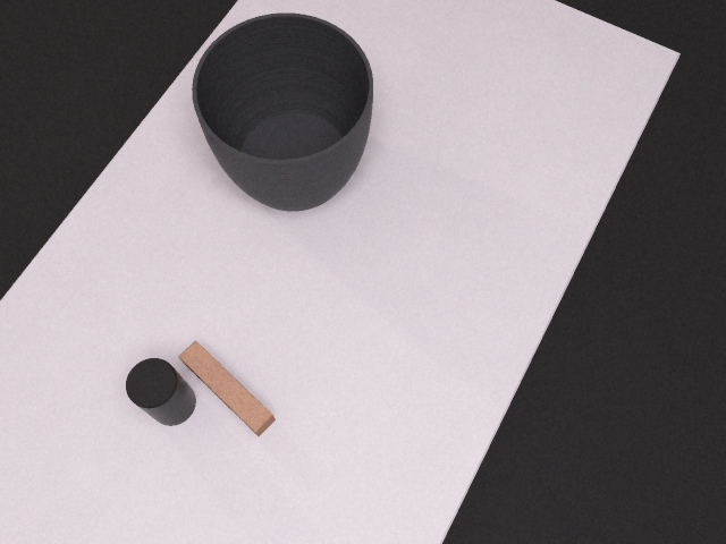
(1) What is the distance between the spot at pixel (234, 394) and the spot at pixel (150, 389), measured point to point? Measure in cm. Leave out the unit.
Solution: 9
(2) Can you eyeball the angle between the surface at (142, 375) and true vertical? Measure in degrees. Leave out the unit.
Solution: 90
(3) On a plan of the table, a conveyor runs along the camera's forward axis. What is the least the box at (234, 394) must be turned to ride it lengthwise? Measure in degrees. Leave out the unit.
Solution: 48
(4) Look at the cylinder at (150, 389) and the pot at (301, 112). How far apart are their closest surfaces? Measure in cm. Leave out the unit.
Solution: 19
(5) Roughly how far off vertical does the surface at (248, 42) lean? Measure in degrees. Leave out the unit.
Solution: 2
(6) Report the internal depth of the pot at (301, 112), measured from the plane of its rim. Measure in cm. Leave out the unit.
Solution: 13
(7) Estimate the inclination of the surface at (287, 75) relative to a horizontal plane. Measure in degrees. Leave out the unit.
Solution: 79
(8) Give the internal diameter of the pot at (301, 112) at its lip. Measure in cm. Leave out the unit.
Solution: 16
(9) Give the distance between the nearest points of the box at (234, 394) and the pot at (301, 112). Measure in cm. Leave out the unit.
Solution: 16
